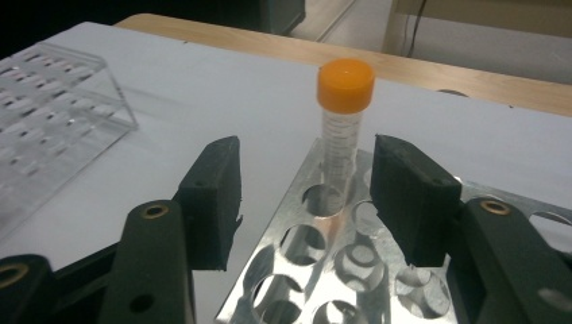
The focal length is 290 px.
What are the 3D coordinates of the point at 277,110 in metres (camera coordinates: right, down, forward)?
(-0.009, -0.053, 0.299)

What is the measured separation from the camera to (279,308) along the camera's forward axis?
0.10m

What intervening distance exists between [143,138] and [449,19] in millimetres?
1391

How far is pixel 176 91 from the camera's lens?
32.7 cm

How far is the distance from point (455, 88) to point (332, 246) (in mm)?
317

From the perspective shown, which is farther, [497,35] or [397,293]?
[497,35]

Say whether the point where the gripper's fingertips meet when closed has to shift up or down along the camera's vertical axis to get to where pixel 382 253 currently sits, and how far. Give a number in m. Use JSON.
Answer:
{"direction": "down", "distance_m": 0.029}

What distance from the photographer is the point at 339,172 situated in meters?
0.14

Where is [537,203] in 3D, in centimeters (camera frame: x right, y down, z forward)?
(11.2, 1.8, 12.9)

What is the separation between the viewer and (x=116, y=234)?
0.21 m

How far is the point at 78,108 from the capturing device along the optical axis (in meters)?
0.26

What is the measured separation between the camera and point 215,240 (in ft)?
0.24

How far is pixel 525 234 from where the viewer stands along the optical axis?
2.44 inches

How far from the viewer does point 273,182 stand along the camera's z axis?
0.24m

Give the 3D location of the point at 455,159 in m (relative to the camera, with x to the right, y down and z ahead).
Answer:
(0.142, -0.002, 0.245)

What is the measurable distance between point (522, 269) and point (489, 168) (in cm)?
22.2

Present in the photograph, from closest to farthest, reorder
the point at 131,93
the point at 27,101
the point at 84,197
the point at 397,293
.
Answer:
the point at 397,293, the point at 27,101, the point at 84,197, the point at 131,93

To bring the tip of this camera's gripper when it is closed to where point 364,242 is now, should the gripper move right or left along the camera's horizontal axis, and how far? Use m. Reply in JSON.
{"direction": "right", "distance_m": 0.023}

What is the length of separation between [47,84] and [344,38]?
191.7cm

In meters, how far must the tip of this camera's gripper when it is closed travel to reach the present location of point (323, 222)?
0.03

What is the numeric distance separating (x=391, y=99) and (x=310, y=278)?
0.24 meters

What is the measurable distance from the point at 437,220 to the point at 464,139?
0.730 ft

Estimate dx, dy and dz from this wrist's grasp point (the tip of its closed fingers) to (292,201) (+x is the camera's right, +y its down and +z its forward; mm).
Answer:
(-6, 12, 22)

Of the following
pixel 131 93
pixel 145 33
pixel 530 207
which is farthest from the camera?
pixel 145 33

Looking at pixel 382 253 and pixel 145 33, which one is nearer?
pixel 382 253

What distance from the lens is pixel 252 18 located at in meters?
1.41
